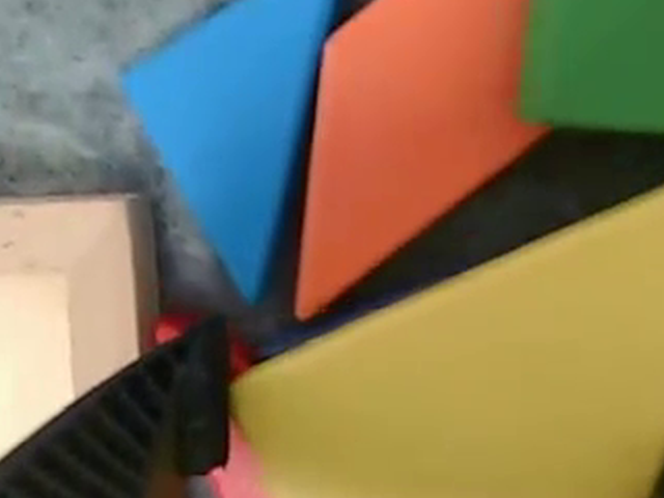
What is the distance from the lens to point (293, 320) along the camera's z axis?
0.128 m

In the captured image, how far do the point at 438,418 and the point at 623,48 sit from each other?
1.86 inches

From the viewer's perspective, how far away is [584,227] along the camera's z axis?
0.353 ft

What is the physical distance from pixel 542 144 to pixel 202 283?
0.049 m

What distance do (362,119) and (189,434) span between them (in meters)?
0.044

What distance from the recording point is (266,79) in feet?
0.381

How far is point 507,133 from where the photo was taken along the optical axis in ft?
0.371

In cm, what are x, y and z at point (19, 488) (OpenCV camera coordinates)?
(-3.1, 2.4, 9.5)

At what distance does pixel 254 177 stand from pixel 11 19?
4.2 cm

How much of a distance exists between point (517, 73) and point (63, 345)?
0.071 meters

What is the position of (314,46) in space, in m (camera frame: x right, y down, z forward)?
(-0.002, -0.025, 0.115)

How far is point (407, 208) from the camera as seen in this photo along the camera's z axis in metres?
0.117

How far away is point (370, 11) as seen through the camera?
11.3cm

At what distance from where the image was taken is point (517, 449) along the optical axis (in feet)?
0.367

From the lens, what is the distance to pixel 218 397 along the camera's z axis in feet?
0.384

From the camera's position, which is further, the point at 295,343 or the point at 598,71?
the point at 295,343

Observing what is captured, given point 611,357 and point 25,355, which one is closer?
point 611,357

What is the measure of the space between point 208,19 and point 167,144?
0.017 meters

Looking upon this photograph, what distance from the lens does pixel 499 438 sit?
0.368ft

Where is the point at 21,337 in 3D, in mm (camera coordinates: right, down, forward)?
(-43, 12, 130)
